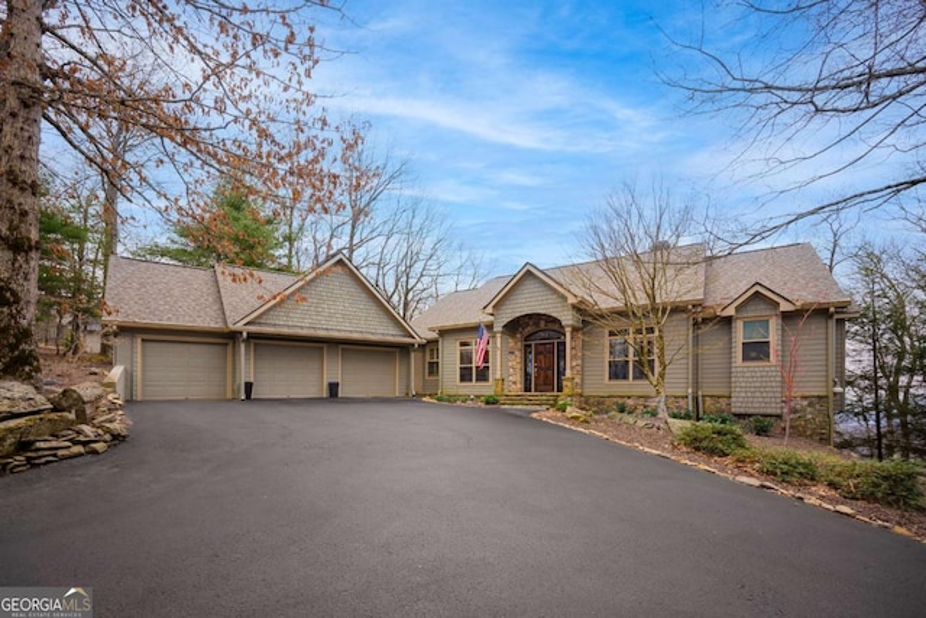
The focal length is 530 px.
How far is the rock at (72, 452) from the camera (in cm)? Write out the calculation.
Edges: (57, 455), (84, 448)
Actual size: about 36.7 cm
Apparent size = sqrt((84 - 57)^2 + (455 - 448)^2) = 28 px
Depth = focal length * actual size / apparent size = 530 * 36.7 / 28 = 694.7 cm
